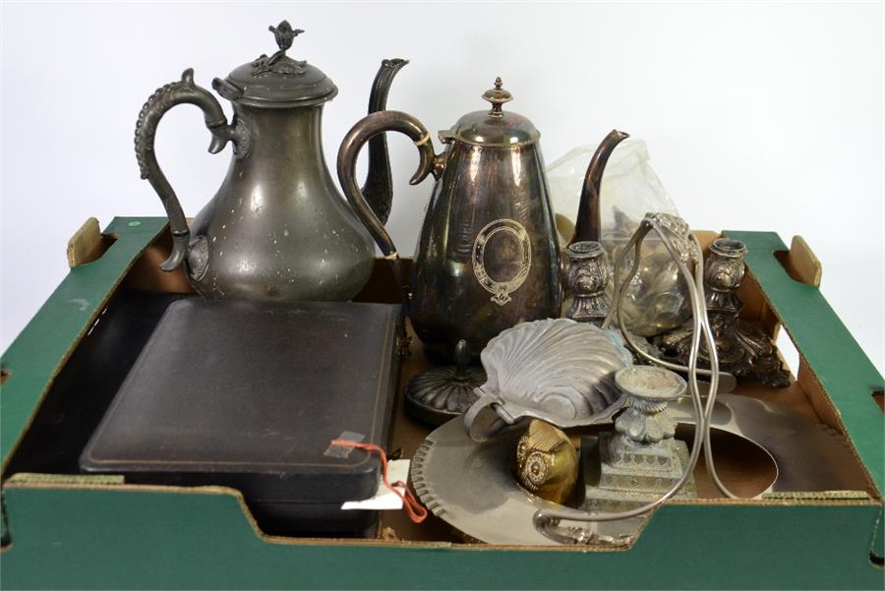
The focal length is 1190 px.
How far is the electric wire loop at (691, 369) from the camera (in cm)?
83.1
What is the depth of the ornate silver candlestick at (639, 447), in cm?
88.7
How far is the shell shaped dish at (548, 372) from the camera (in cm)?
90.7
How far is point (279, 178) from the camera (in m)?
1.029
